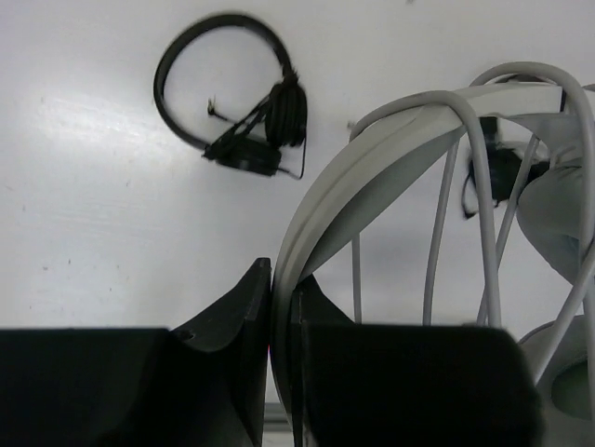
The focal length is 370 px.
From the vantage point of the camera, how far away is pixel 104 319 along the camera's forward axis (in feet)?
1.426

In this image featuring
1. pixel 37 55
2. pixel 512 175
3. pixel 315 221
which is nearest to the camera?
pixel 315 221

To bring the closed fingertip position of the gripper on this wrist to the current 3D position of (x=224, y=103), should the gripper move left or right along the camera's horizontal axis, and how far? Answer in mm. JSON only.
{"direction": "left", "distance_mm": 76}

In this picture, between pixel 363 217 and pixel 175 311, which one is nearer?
pixel 363 217

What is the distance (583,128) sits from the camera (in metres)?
0.118

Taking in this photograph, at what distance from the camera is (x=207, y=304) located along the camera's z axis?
460 mm

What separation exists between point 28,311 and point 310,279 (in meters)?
0.437

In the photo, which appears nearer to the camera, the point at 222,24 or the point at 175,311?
the point at 222,24

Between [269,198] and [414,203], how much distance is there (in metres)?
0.199

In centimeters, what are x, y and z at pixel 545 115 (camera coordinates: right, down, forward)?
(8.4, -3.8, 12.2)

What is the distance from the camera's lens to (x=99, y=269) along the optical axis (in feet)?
1.380

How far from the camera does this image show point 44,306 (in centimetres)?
41.5

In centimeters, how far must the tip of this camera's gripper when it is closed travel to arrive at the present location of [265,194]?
30.4

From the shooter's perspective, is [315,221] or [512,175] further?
[512,175]

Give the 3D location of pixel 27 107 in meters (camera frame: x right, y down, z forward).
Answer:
(-0.276, -0.122, 0.369)

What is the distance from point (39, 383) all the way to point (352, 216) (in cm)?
10.5

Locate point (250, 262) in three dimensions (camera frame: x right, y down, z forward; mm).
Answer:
(-59, 44, 461)

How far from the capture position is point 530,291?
0.578m

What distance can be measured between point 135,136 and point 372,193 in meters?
0.351

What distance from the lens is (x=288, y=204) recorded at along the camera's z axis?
0.456 metres

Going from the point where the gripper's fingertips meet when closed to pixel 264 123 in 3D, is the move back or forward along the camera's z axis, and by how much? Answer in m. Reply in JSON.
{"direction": "forward", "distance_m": 0.244}

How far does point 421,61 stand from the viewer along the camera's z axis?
0.455 m

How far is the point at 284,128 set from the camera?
14.77 inches

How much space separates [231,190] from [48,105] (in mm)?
206

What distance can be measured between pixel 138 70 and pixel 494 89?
0.373m

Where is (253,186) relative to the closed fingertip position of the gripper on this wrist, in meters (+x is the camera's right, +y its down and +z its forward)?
(-0.047, -0.065, 0.291)

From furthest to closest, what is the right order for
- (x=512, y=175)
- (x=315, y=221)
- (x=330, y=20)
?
(x=512, y=175), (x=330, y=20), (x=315, y=221)
